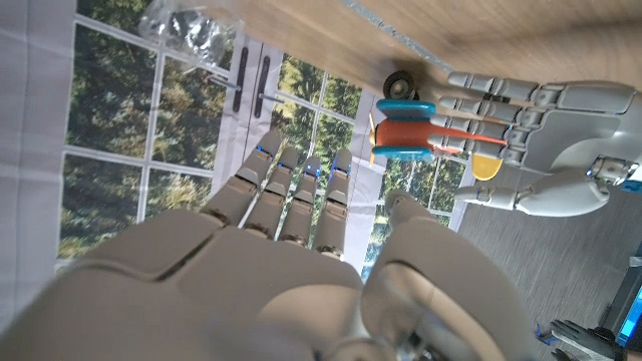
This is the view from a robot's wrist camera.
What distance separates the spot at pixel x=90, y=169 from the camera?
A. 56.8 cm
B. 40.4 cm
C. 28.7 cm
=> B
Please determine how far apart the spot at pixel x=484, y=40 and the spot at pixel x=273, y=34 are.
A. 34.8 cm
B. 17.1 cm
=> A
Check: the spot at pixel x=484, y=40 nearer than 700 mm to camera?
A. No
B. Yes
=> B
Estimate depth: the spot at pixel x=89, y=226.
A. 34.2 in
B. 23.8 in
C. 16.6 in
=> C
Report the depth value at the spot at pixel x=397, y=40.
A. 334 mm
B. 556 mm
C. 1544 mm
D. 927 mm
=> A
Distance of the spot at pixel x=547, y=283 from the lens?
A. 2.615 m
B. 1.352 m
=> B
